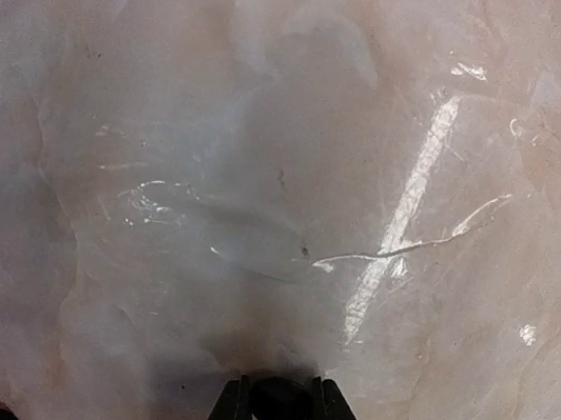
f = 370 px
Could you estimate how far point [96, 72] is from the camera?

0.079m

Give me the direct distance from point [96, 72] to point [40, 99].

0.017m

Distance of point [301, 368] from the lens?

0.097m

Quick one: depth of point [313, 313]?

0.095m

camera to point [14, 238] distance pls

0.083m

